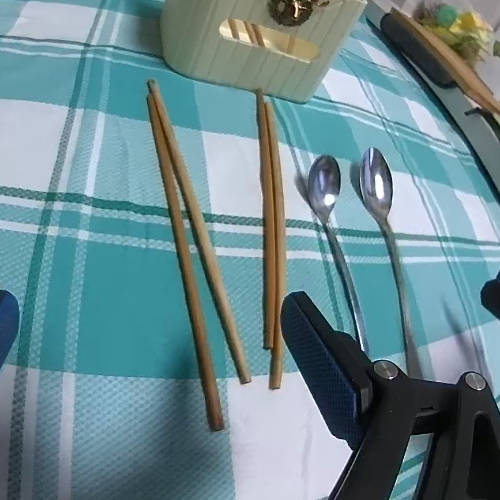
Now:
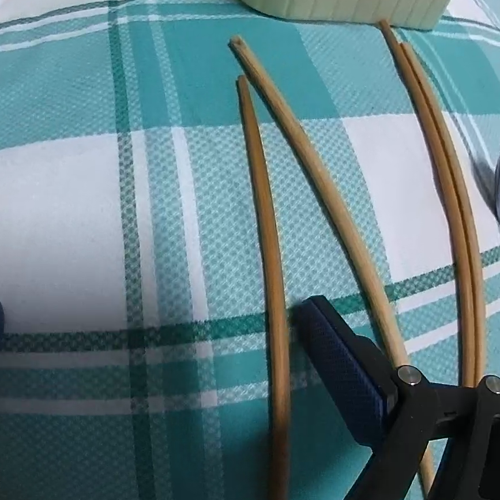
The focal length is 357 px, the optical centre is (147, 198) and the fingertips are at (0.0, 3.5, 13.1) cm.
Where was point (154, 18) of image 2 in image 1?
[108, 59]
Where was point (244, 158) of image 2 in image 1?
[133, 134]
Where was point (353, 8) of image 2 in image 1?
[236, 77]
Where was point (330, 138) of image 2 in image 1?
[189, 138]
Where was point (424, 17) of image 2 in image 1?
[294, 90]
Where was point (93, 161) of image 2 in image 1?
[51, 117]
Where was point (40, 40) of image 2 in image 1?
[37, 53]
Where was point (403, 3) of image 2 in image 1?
[276, 78]
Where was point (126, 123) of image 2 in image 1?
[75, 104]
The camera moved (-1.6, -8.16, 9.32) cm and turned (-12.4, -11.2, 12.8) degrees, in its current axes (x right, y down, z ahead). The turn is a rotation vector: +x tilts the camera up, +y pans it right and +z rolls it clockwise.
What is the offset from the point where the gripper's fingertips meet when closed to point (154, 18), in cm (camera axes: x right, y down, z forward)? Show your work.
In image 1: (108, 59)
Lens distortion: too large to triangulate
Estimated depth ≈ 17.3 cm
Right of the camera ≈ 0.4 cm
Down from the camera ≈ -9.6 cm
From the fingertips = (right, down, depth) - fingertips = (0.4, -9.6, 17.3) - (0.0, 3.5, 13.1) = (0.4, -13.1, 4.2) cm
Would the fingertips close on that exact spot? no
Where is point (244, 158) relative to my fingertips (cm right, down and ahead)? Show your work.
In image 1: (133, 134)
Lens distortion: small
Corrected for the turn = (133, 134) rotated by (12.4, 11.2, -12.8) degrees = (180, 46)
Parallax in y = 46 - 158 = -112 px
Pixels from centre = 46 - 198 = -152 px
Depth = (focal length · move down - pixels from centre · move ahead) / parallax = (357 · (-8.16) - (-152) · 9.32) / (-112) = (-2913.12 - (-1416.64)) / (-112) = -1496.48 / (-112) = 13.4 cm
Right of the camera = (x - centre x) · depth / focal length = (244 - 147) · 13.4 / 357 = 3.6 cm
Down from the camera = (y - centre y) · depth / focal length = (158 - 198) · 13.4 / 357 = -1.5 cm
From the fingertips = (right, down, depth) - fingertips = (3.6, -1.5, 13.4) - (0.0, 3.5, 13.1) = (3.6, -5.0, 0.3) cm
Would the fingertips close on that exact spot? no
